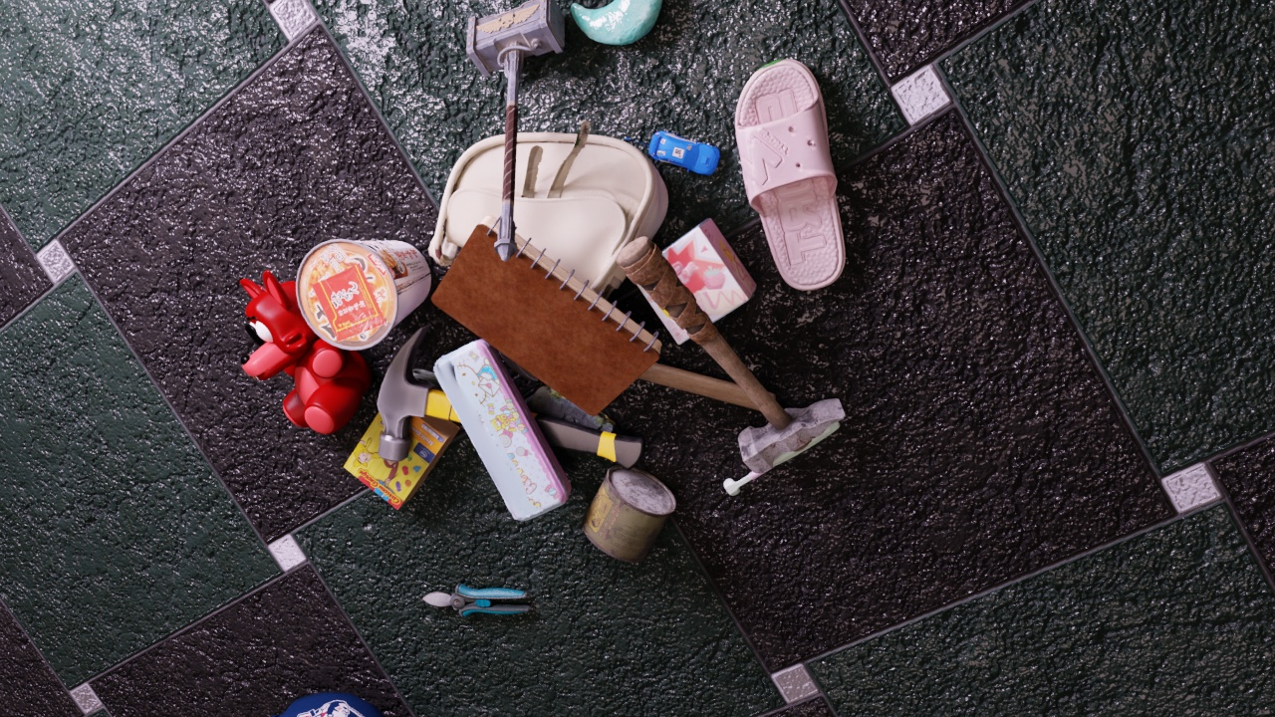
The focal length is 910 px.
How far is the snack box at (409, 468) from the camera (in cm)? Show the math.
Endpoints: (454, 422), (392, 507)
Actual size ~ 13.2 cm
Size in the image = sqrt((454 - 392)**2 + (507 - 422)**2) = 105 px
Depth = focal length * actual size / size in the image = 910 * 13.2 / 105 = 114.4 cm
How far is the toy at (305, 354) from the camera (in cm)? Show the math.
Endpoints: (240, 282), (356, 410)
Actual size ~ 20.8 cm
Size in the image = sqrt((356 - 240)**2 + (410 - 282)**2) = 173 px
Depth = focal length * actual size / size in the image = 910 * 20.8 / 173 = 109.4 cm
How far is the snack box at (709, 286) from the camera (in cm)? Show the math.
Endpoints: (653, 308), (735, 253)
Actual size ~ 10.7 cm
Size in the image = sqrt((735 - 653)**2 + (308 - 253)**2) = 99 px
Depth = focal length * actual size / size in the image = 910 * 10.7 / 99 = 98.4 cm
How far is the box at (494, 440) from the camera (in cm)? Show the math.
Endpoints: (457, 348), (547, 512)
Actual size ~ 21.3 cm
Size in the image = sqrt((547 - 457)**2 + (512 - 348)**2) = 187 px
Depth = focal length * actual size / size in the image = 910 * 21.3 / 187 = 103.7 cm
